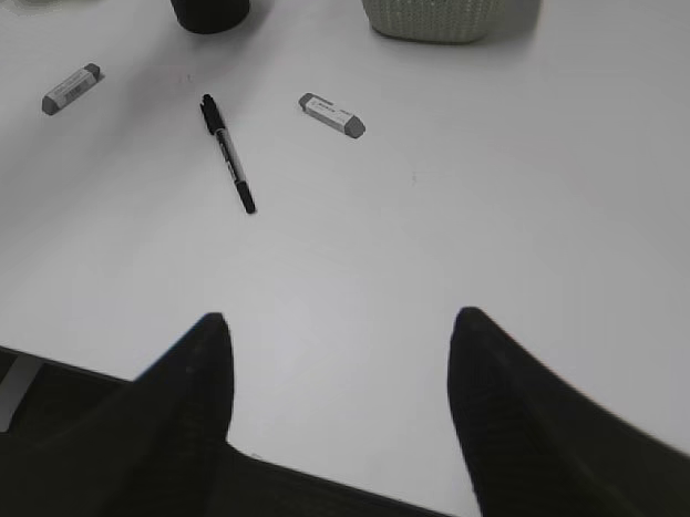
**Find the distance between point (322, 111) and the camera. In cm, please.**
About 46.7 cm

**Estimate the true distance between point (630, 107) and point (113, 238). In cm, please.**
About 43.3 cm

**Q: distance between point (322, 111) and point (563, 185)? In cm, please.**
About 20.6 cm

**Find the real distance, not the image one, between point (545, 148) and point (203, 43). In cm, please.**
About 34.4 cm

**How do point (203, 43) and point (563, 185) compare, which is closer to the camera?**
Point (563, 185)

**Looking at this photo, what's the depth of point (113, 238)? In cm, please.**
About 42.5 cm

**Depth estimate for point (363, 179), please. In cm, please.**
About 43.6 cm

